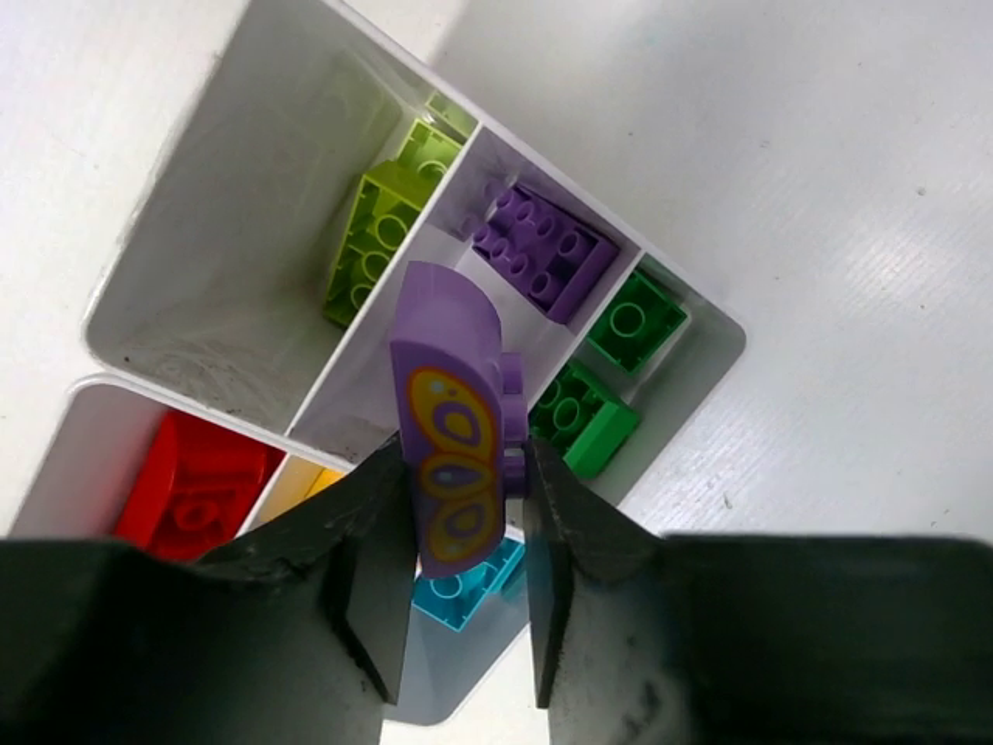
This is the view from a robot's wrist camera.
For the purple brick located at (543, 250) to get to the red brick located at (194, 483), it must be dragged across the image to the left.
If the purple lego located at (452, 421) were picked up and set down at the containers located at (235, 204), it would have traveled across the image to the left.
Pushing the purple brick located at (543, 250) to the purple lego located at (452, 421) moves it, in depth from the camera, closer
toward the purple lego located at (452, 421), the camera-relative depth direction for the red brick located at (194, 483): closer
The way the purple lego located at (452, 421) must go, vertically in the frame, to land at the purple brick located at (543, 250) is up.
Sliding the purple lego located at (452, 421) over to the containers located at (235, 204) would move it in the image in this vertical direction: up.
